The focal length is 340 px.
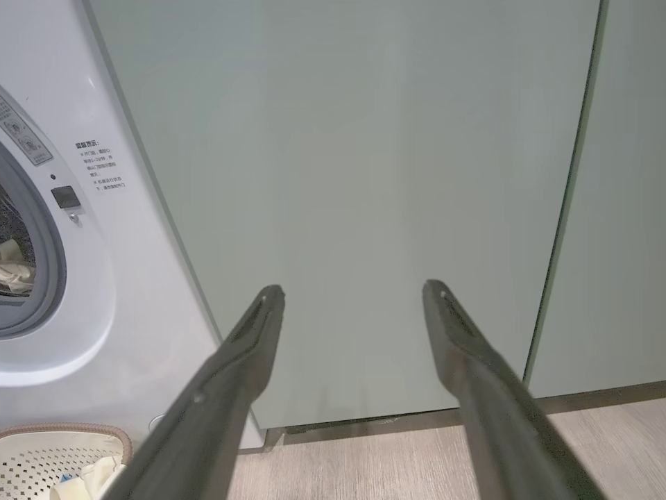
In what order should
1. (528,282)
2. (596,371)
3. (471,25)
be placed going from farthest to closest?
1. (596,371)
2. (528,282)
3. (471,25)

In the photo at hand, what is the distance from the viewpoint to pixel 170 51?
10.83 inches

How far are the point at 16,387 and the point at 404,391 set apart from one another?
0.56m

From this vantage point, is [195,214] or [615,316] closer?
[195,214]

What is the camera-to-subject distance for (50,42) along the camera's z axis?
0.883 ft

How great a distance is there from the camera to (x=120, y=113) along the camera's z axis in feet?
0.98

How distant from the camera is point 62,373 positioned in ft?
1.54

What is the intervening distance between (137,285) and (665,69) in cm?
58.2

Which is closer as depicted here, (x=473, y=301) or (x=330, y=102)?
(x=330, y=102)

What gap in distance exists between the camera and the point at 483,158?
1.066 feet

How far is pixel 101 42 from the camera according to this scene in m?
0.27

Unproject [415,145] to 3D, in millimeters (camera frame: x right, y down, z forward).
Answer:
(78, -99, 317)

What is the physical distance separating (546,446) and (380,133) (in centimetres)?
29.1

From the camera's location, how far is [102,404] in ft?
1.63

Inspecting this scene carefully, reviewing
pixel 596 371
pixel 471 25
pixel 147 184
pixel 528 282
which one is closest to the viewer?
pixel 471 25

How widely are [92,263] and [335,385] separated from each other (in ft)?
1.13

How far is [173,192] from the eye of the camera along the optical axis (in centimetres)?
33.6

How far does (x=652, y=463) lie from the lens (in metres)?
0.47

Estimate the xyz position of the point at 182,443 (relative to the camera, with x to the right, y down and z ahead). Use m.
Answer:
(-0.026, 0.034, 0.059)

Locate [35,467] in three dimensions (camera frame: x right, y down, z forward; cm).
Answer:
(-47.9, 34.9, 53.4)

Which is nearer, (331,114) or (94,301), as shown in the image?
(331,114)

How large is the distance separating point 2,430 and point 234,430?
69.8cm

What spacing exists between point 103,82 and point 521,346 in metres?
0.56
